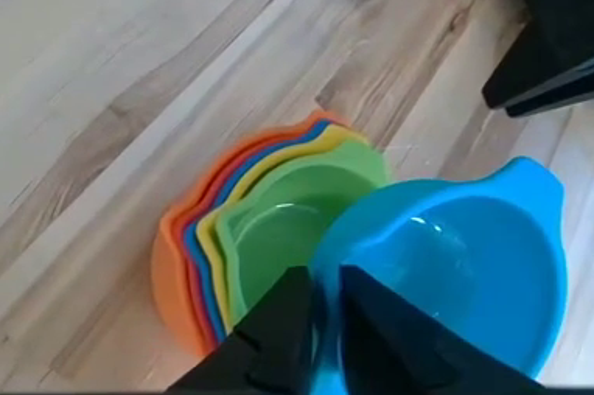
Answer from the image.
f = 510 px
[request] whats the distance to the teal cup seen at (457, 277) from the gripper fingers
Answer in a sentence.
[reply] The gap from the gripper tips to the teal cup seen at (457, 277) is around 40 millimeters.
